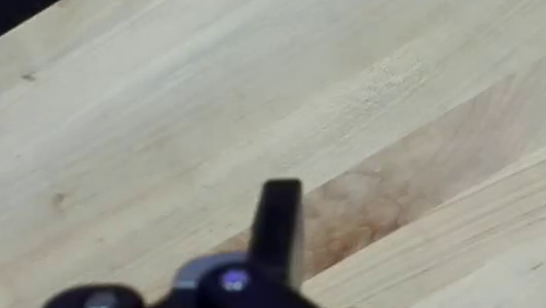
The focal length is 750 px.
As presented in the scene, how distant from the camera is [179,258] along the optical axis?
43.2 centimetres

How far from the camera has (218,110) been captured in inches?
16.35

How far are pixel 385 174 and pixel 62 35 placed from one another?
188 mm

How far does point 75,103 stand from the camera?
421mm

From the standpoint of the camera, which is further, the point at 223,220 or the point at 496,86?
the point at 223,220

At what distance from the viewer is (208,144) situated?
419mm

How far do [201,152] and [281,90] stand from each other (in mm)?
56

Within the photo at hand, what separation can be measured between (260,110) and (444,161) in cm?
10.5

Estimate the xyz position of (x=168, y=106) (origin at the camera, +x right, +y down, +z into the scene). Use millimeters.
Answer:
(-56, -26, 417)

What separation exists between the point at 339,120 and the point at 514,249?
124 millimetres

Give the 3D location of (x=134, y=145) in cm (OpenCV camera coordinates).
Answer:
(-7.4, -0.5, 42.3)

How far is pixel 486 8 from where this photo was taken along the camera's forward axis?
0.393m

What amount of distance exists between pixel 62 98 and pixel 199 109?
7.3cm

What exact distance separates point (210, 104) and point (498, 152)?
160mm

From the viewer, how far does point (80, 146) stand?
42.5 cm

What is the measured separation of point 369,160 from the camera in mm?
413

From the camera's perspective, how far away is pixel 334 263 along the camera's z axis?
1.397ft

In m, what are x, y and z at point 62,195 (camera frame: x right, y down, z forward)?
(-0.114, 0.022, 0.431)

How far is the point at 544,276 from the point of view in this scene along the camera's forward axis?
416mm
